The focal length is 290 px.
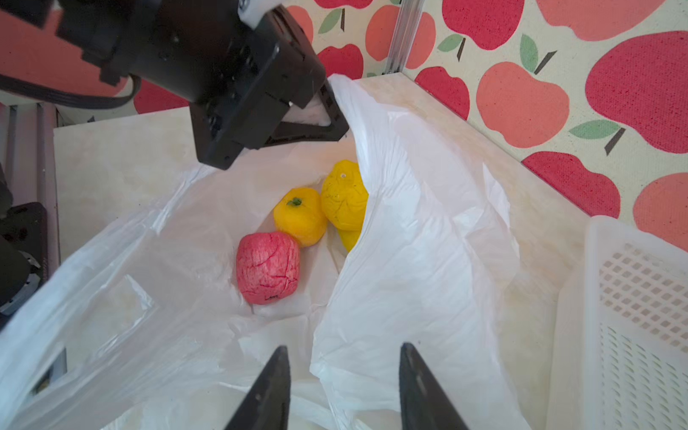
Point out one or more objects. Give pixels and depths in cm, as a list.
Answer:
- orange fruit (300,216): 32.8 cm
- yellow fruit (344,196): 29.8 cm
- red fruit (267,268): 27.6 cm

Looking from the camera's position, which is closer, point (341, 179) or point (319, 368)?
point (319, 368)

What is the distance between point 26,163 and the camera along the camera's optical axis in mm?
367

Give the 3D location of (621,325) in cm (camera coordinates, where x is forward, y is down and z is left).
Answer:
(37.3, 13.0, -35.1)

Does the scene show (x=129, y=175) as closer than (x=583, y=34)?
Yes

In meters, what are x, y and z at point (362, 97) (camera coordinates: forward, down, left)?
(0.173, -0.069, -0.012)

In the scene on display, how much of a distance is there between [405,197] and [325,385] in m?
0.134

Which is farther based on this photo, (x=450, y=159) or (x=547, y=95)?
(x=547, y=95)

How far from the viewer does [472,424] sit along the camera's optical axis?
0.132 meters

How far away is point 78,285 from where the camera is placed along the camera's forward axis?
0.122 meters

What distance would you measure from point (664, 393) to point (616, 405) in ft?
0.233

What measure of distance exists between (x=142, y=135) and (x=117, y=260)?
1.296 ft

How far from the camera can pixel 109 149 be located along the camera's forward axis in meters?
0.405

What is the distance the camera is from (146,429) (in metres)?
0.238

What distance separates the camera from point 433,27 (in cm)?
67.2

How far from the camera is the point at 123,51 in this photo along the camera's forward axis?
106 mm

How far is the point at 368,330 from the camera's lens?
0.606 feet

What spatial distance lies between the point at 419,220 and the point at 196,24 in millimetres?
140
